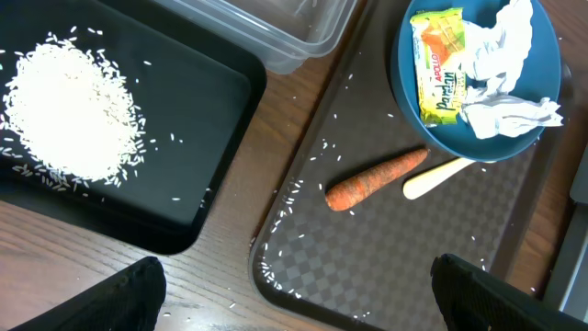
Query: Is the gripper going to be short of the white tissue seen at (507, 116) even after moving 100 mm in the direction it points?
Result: Yes
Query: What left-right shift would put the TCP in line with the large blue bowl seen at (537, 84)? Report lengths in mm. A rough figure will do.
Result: right: 274
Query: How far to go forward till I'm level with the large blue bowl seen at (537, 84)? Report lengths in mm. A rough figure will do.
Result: 271
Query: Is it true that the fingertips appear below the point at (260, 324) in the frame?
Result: No
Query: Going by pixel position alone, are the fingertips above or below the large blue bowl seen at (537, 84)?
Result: Below
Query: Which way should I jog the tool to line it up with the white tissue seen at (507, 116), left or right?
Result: right
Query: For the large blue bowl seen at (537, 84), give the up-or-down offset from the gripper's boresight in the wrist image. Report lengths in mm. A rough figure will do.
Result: up: 8
